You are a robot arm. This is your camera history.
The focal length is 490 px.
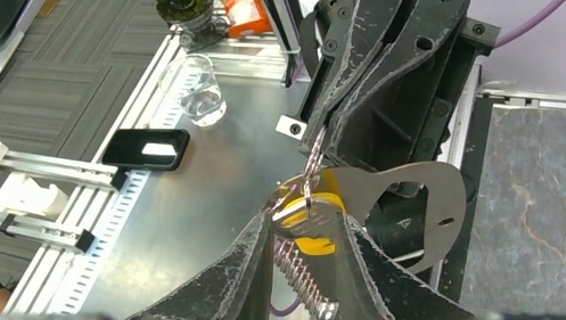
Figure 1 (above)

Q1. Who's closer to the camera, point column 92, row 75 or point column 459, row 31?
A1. Comparing how far point column 92, row 75 and point column 459, row 31 are from the camera, the nearer is point column 459, row 31.

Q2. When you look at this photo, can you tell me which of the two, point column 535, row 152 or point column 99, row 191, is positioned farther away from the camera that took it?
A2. Comparing how far point column 535, row 152 and point column 99, row 191 are from the camera, the farther is point column 99, row 191.

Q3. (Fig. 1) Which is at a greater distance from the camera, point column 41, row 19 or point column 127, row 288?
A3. In terms of distance to the camera, between point column 41, row 19 and point column 127, row 288 the larger belongs to point column 41, row 19.

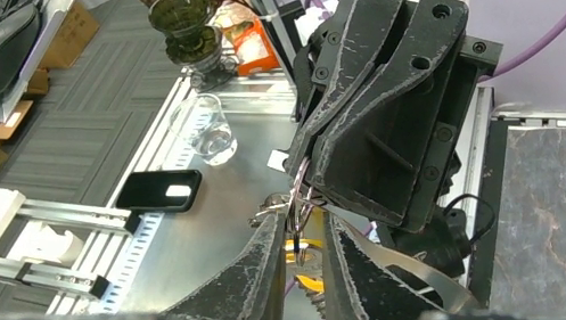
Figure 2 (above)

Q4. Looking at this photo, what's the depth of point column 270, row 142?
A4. The distance from the camera to point column 270, row 142 is 80.4 cm.

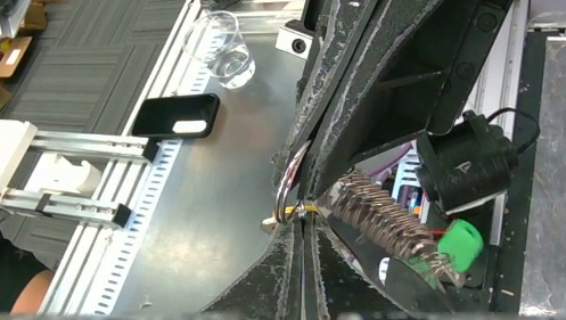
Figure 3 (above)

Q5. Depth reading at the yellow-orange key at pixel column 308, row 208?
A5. The distance between the lens and the yellow-orange key at pixel column 308, row 208 is 13.7 cm.

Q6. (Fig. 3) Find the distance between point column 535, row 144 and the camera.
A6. The distance between the lens and point column 535, row 144 is 55.9 cm.

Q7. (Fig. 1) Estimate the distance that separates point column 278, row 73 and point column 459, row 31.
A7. In the real scene, point column 278, row 73 and point column 459, row 31 are separated by 62.7 cm, point to point.

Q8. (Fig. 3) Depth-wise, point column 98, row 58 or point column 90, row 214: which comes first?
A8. For point column 98, row 58 versus point column 90, row 214, closer to the camera is point column 90, row 214.

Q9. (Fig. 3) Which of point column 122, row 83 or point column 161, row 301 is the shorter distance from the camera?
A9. Comparing point column 122, row 83 and point column 161, row 301, the smaller distance from the camera belongs to point column 161, row 301.

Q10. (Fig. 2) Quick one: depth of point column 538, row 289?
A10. The estimated depth of point column 538, row 289 from the camera is 52.8 cm.

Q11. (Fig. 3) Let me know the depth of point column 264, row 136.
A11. The camera is separated from point column 264, row 136 by 71.0 cm.

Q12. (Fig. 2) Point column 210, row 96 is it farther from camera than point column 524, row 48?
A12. Yes

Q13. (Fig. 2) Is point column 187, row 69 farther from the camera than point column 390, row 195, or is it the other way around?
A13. Between point column 187, row 69 and point column 390, row 195, the one lying at greater depth is point column 187, row 69.

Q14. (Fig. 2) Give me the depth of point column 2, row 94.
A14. Seen from the camera, point column 2, row 94 lies at a depth of 51.9 cm.

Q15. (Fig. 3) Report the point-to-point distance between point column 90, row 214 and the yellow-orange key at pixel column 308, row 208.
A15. The straight-line distance between point column 90, row 214 and the yellow-orange key at pixel column 308, row 208 is 66.1 cm.

